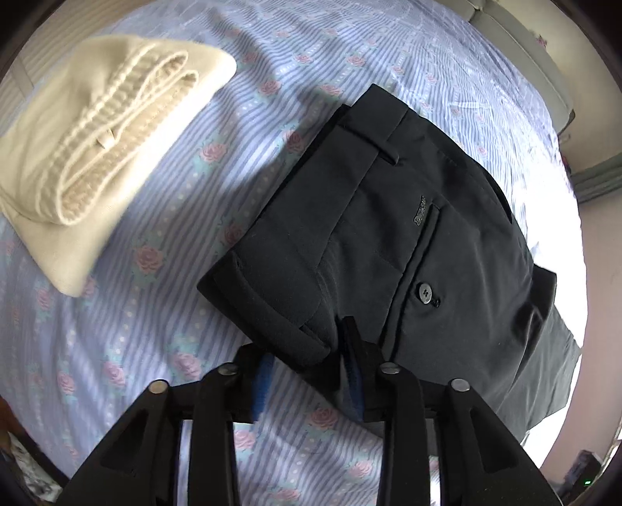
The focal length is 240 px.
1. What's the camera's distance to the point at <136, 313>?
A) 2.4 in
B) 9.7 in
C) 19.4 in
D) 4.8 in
D
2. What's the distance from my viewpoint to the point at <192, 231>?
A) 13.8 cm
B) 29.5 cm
A
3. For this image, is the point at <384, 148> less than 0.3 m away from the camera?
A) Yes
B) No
A
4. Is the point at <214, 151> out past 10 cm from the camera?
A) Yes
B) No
A
